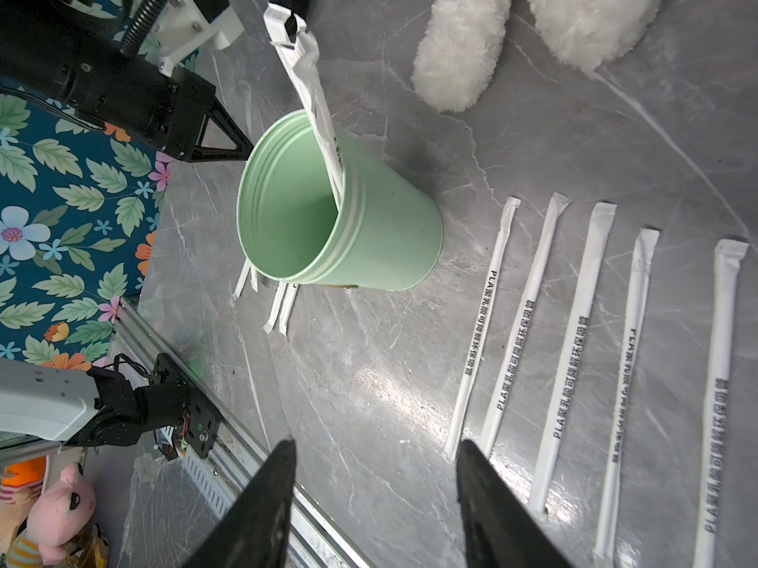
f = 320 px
(1) How far do the arm's fingertips sit from the mint-green cup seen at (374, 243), in cm?
Solution: approx. 14.7cm
